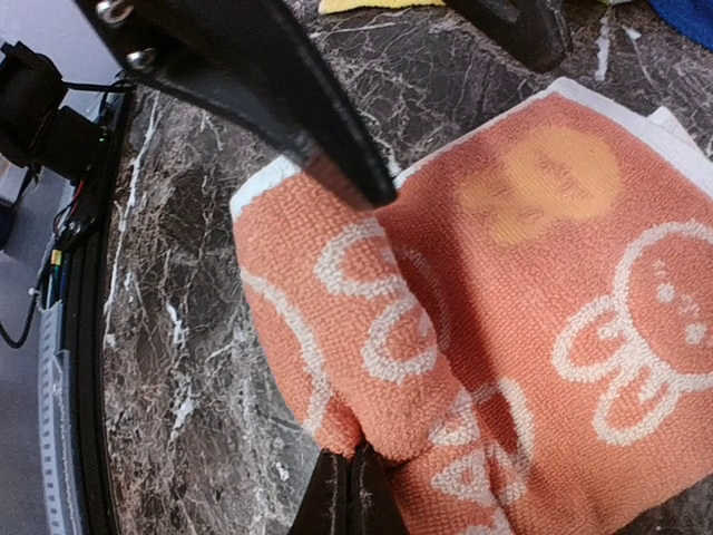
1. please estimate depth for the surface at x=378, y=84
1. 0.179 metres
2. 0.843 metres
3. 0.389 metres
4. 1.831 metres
1
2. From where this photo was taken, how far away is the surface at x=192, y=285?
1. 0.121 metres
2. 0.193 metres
2
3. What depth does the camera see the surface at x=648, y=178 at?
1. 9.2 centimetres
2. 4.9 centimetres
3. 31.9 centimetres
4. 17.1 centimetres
1
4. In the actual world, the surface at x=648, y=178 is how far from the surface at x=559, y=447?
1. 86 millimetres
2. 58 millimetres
1
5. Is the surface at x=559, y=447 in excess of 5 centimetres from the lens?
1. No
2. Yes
2
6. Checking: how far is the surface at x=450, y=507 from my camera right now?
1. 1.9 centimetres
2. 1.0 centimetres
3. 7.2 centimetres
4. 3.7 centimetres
3
